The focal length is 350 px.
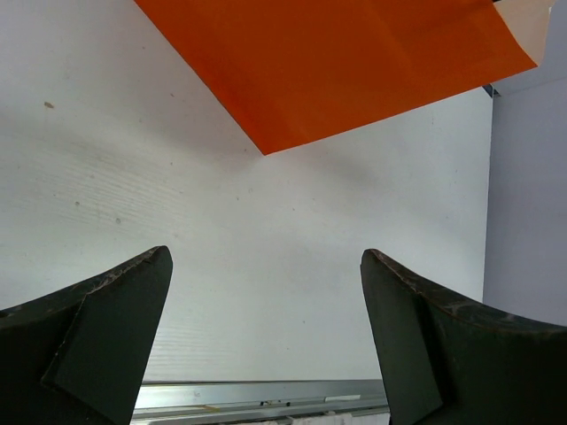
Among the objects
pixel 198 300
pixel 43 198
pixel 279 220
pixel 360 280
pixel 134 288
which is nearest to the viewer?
pixel 134 288

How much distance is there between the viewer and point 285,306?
16.26 inches

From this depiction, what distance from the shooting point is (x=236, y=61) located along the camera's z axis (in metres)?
0.317

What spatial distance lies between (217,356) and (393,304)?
29.0 cm

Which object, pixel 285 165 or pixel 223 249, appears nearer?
pixel 223 249

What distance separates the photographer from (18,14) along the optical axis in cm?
26.3

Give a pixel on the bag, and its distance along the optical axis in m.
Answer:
(354, 62), 0.249 m

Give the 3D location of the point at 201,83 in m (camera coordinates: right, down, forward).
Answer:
(-0.078, -0.136, 0.357)

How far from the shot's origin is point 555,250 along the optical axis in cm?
73.1

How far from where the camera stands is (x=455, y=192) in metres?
0.707

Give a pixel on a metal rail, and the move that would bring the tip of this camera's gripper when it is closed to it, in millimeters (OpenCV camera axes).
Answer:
(266, 394), offset (-7, 185, 240)

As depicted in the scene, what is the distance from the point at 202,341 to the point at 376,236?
30.6cm

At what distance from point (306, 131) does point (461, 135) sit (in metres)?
0.546

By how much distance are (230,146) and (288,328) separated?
0.727ft

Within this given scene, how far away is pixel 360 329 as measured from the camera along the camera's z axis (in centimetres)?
49.5

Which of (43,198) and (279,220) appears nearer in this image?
(43,198)

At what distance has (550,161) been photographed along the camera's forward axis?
78.1 cm

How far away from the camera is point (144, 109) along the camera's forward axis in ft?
1.049

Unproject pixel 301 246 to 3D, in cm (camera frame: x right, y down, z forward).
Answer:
(3.1, 3.8, 43.3)
